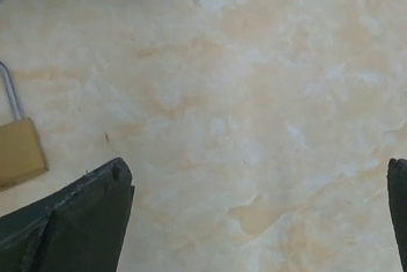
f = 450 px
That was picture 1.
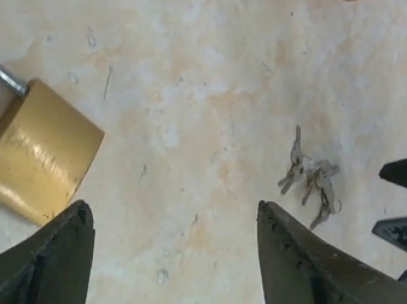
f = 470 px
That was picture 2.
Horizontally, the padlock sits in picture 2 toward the left.
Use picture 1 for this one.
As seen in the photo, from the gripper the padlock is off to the left.
